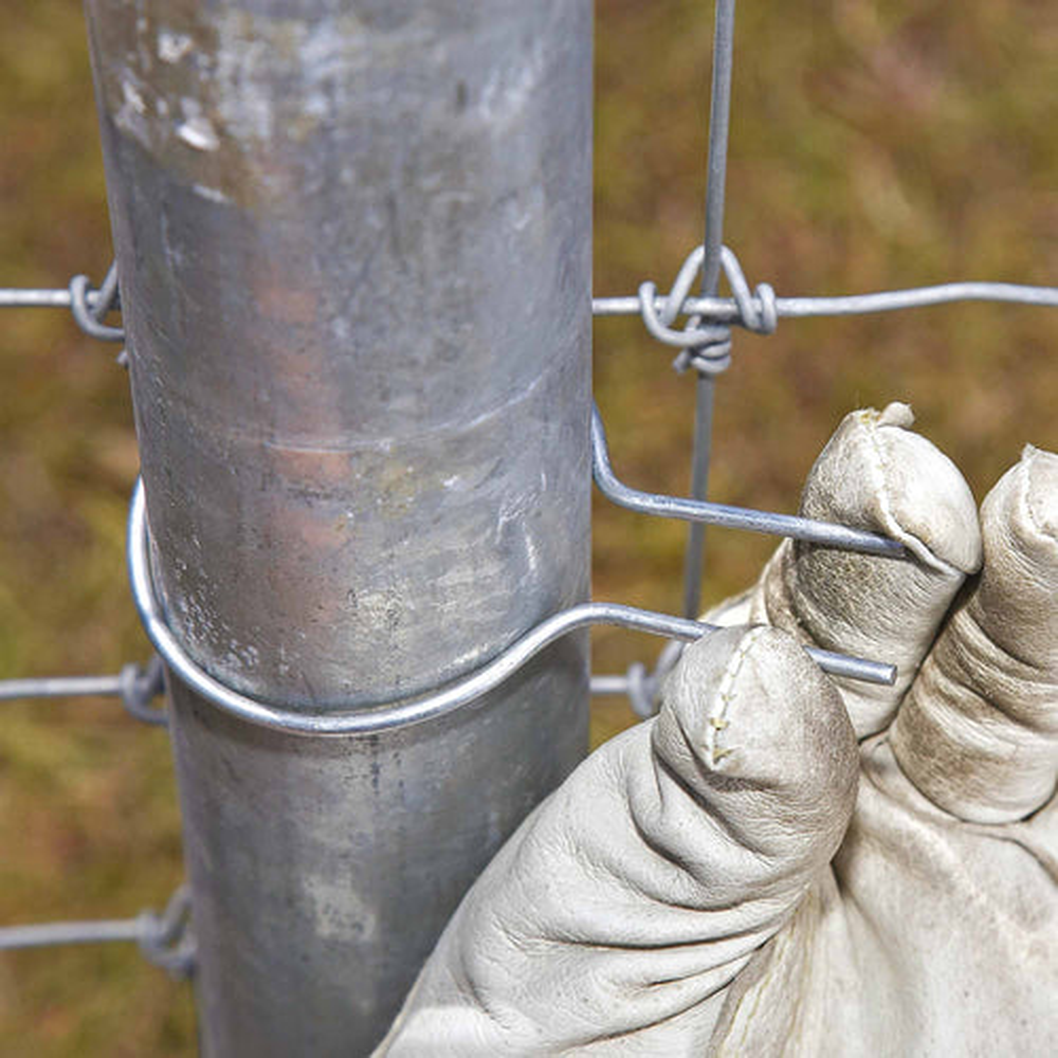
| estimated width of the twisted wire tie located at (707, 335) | 1.8 cm |
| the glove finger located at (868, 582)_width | 2.4 cm |
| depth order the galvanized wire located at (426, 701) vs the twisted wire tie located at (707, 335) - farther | The twisted wire tie |
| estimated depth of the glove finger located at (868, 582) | 32.3 cm |
